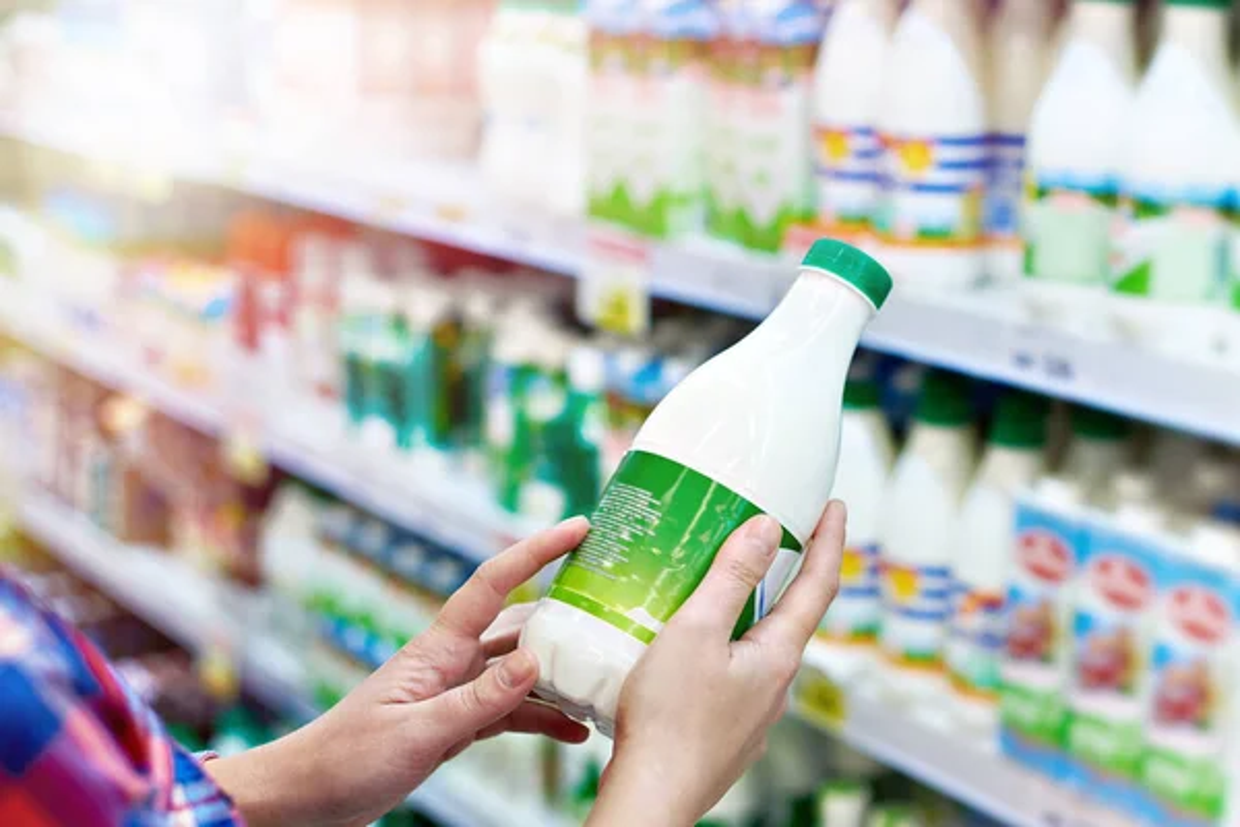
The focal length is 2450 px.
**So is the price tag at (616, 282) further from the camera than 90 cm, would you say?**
yes

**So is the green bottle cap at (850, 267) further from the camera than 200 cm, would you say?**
no

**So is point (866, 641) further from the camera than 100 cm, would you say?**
yes

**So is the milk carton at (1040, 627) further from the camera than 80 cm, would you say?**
yes

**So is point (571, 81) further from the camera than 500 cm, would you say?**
no

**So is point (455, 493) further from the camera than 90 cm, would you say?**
yes

